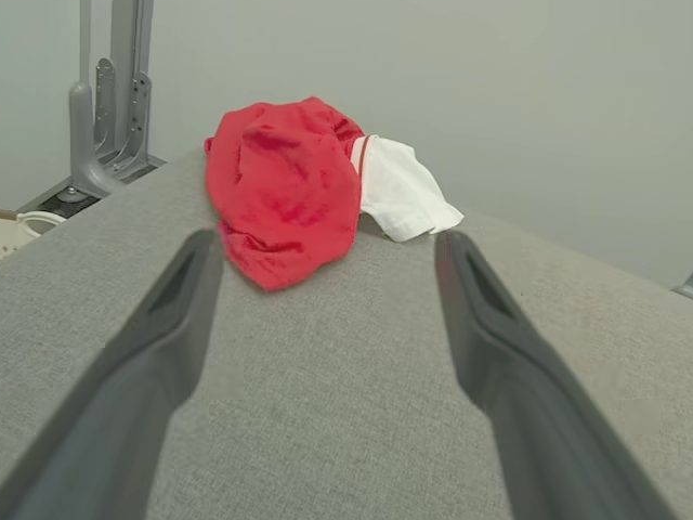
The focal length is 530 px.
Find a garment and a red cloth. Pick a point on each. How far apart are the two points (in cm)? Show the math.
Garment: at (406, 206), depth: about 42.6 cm
Red cloth: at (282, 173), depth: about 40.2 cm
Difference across the image: about 10.2 cm
Depth difference = 42.6 - 40.2 = 2.4 cm
Distance = sqrt(difference across the image^2 + depth difference^2) = sqrt(10.2^2 + 2.4^2) = 10.5 cm
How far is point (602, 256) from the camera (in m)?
0.76
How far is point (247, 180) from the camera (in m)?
0.39
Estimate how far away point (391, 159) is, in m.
0.47
